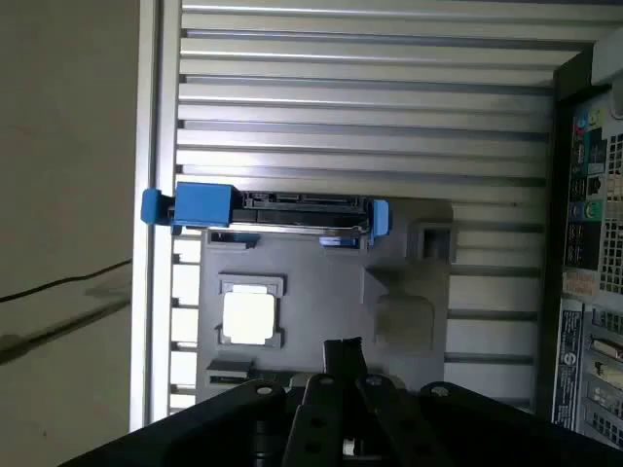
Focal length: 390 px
Q1. How far away does the disk at (282, 206) sit from the point where this was shot?
A1. 18.7 cm.

Q2. Depth to the spot at (141, 402), please.
A2. 34.2 cm.

Q3. In terms of distance to the camera, which is greater: the spot at (26, 301) or the spot at (475, 68)?
A3. The spot at (26, 301).

Q4. Find the depth of the spot at (128, 324).
A4. 113.3 cm.

Q5. closer one? the spot at (306, 172) / the spot at (16, 240)
A5. The spot at (306, 172).

Q6. What's the z-distance of the spot at (191, 25) from the camera?
A6. 34.3 cm.

